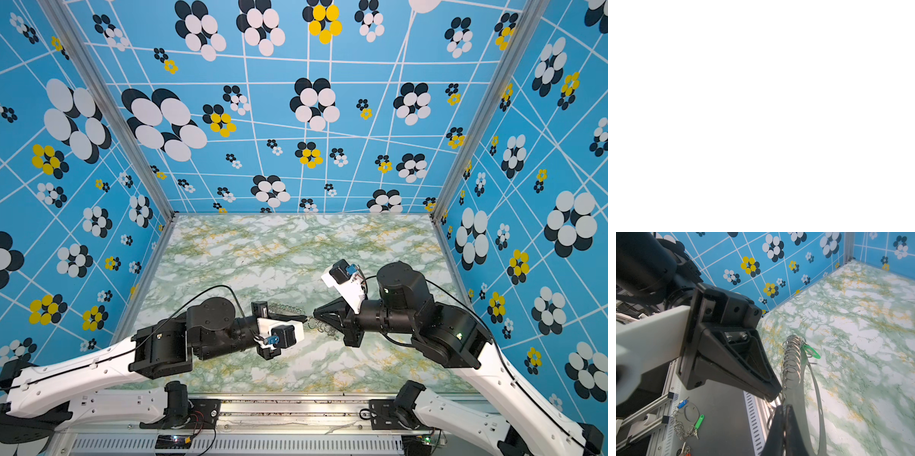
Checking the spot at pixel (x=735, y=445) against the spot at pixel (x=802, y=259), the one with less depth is the spot at pixel (x=735, y=445).
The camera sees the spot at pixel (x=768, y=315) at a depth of 74.3 cm.
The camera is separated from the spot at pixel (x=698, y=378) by 14.7 cm.
